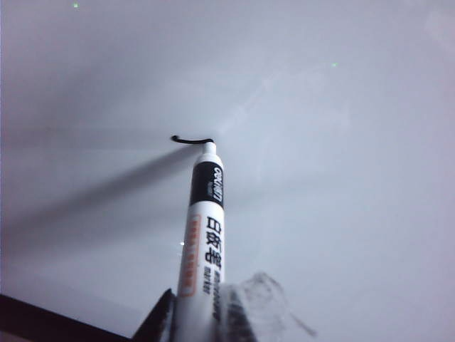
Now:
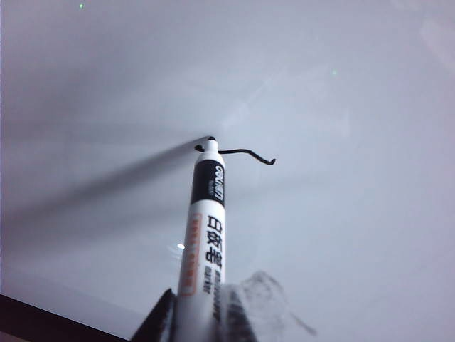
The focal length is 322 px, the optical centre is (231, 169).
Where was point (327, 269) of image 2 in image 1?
[309, 258]
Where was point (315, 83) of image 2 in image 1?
[277, 63]
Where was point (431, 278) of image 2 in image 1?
[414, 264]
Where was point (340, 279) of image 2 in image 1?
[323, 268]
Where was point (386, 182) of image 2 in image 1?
[359, 166]
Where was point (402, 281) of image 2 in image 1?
[385, 268]
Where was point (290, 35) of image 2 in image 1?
[247, 14]
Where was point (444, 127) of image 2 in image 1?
[413, 105]
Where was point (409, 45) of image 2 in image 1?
[369, 19]
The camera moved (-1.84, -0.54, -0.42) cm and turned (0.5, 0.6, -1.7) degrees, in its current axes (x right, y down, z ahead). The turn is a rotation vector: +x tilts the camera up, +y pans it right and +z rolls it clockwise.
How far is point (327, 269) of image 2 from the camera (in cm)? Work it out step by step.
In image 1: (309, 258)
Lens distortion: small
Without the rotation = (309, 258) rotated by (-0.5, -0.6, 1.7) degrees = (303, 263)
Parallax in x = 303 - 327 = -24 px
Pixels from centre = 303 - 231 = 72 px
Depth = (focal length * move right - pixels from centre * move ahead) / parallax = (322 * (-1.84) - 72 * (-0.42)) / (-24) = (-592.48 - (-30.24)) / (-24) = -562.24 / (-24) = 23.4 cm
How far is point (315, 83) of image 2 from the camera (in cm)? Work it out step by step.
In image 1: (277, 63)
Lens distortion: small
Without the rotation = (277, 63) rotated by (-0.5, -0.6, 1.7) degrees = (277, 68)
Parallax in x = 277 - 315 = -38 px
Pixels from centre = 277 - 231 = 46 px
Depth = (focal length * move right - pixels from centre * move ahead) / parallax = (322 * (-1.84) - 46 * (-0.42)) / (-38) = (-592.48 - (-19.32)) / (-38) = -573.16 / (-38) = 15.1 cm
